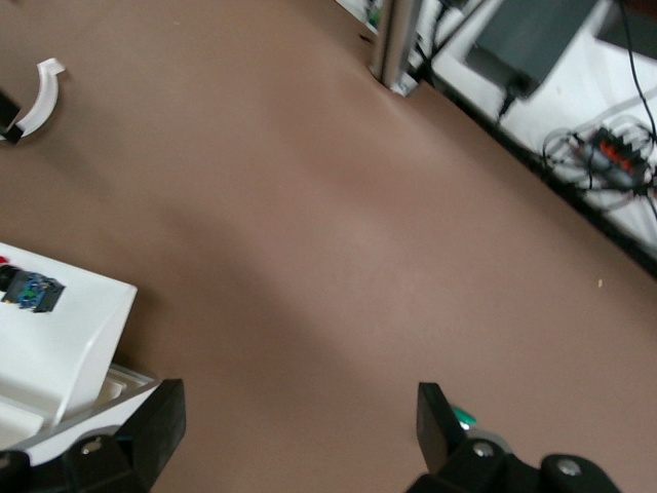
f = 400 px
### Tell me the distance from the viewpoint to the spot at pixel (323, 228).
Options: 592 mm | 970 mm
592 mm

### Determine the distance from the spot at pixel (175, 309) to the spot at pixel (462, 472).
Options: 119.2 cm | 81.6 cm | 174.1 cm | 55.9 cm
55.9 cm

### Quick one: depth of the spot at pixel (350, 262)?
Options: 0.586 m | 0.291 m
0.586 m

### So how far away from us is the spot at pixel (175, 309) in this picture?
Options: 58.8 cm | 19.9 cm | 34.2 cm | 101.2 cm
58.8 cm

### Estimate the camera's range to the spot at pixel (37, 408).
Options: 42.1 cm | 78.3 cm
42.1 cm

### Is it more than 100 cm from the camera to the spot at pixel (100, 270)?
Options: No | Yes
No

